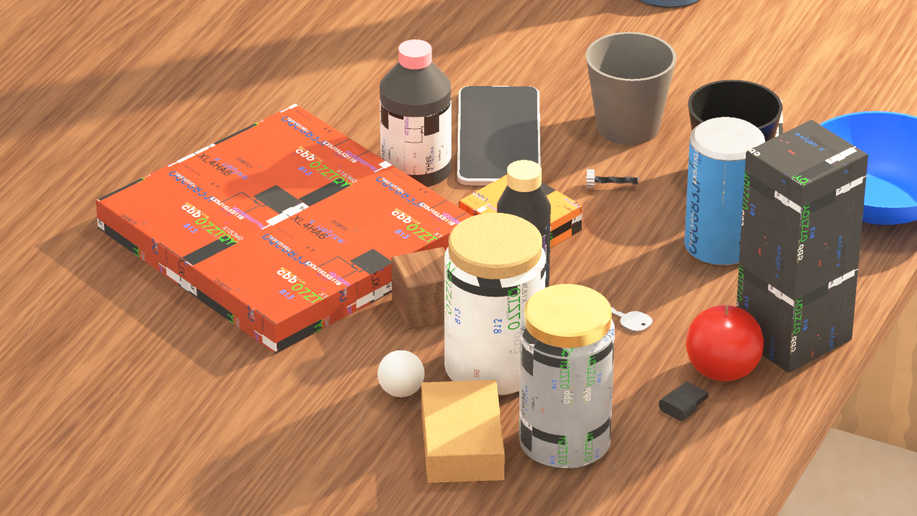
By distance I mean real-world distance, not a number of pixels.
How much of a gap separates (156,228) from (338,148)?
204mm

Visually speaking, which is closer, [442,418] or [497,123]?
[442,418]

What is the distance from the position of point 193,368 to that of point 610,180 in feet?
1.498

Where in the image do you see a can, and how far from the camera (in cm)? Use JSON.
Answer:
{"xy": [717, 188], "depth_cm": 293.4}

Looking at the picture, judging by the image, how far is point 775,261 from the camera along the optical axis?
2814 millimetres

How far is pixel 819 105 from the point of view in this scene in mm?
3199

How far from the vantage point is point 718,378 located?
2.832m

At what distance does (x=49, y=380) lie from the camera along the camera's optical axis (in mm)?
2852

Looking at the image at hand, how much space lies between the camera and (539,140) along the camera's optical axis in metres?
3.139

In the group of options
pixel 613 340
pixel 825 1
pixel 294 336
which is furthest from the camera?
pixel 825 1

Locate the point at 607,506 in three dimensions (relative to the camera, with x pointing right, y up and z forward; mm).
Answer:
(121, -203, 2718)

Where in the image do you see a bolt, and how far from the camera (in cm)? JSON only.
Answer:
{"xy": [606, 179], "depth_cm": 307.7}

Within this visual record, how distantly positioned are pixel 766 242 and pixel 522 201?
0.220 metres

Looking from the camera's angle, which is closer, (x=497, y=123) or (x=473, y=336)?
(x=473, y=336)

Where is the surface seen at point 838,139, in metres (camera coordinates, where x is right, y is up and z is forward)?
(0.320, 0.100, 2.802)

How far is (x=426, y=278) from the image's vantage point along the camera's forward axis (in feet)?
9.485

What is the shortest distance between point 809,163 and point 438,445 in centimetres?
38.8

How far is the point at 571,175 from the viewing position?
122.14 inches

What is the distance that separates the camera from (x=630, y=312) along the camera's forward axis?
9.598ft
